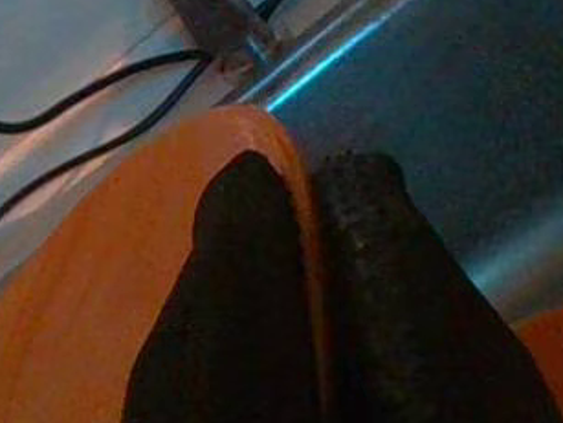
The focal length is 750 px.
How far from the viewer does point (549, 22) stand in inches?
14.37

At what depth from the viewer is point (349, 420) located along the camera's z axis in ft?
0.221

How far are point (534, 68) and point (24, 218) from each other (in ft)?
0.980

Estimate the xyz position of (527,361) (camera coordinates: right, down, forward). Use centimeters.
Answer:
(2.1, 1.3, 6.6)

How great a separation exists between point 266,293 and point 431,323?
0.050 ft

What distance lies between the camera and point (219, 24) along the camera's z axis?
0.356 m

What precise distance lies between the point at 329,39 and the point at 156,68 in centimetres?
10.8

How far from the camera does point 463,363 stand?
0.063m

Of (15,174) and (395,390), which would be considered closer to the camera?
(395,390)

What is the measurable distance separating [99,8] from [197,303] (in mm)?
370

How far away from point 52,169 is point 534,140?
27.2 centimetres

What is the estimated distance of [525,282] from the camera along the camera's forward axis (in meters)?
0.414

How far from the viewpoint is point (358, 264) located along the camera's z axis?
72mm

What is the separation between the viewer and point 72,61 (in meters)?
0.415

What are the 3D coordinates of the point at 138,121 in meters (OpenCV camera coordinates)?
(-0.085, -0.052, 0.427)

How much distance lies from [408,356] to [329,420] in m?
0.011

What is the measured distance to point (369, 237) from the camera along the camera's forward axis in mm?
74

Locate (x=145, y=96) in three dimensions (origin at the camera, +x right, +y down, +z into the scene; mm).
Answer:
(-80, -66, 423)

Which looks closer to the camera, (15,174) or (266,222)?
(266,222)

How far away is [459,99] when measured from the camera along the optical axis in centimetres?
37.9
